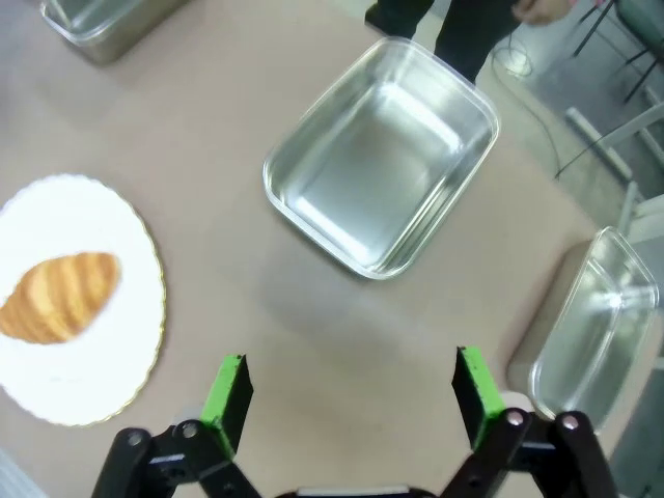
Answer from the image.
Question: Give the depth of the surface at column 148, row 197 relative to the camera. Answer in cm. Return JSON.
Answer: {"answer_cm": 29.6}

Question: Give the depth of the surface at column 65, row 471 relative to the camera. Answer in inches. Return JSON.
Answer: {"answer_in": 9.8}

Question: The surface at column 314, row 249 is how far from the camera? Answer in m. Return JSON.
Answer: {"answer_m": 0.309}

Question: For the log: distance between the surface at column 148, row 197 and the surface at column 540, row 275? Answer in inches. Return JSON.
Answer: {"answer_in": 14.6}

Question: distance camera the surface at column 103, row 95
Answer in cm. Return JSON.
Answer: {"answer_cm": 30.2}

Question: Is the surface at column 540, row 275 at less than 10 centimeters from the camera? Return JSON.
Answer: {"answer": false}

